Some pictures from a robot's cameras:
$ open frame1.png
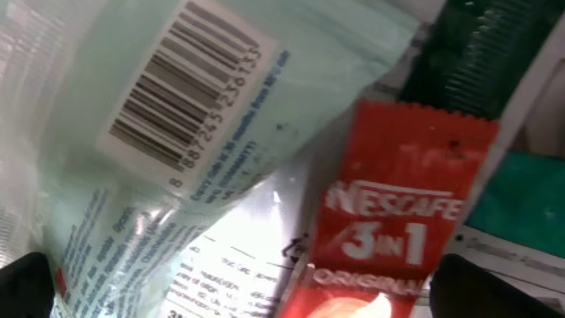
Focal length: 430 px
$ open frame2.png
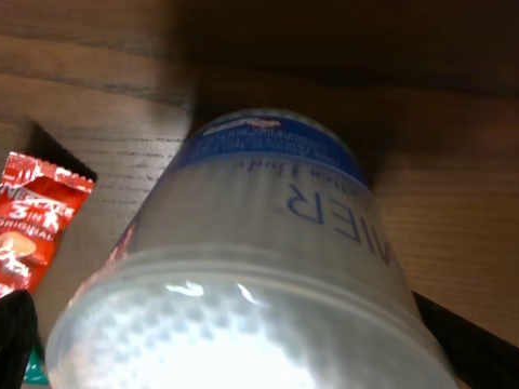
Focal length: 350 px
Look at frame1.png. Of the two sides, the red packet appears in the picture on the right.
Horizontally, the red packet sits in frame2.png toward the left.
